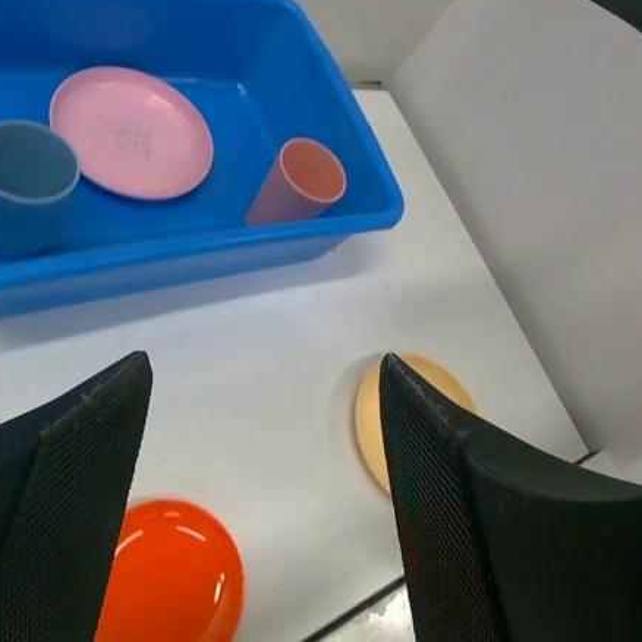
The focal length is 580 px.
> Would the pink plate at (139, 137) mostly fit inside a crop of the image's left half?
yes
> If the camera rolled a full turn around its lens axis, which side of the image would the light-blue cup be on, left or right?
left
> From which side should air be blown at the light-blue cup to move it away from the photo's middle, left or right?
right
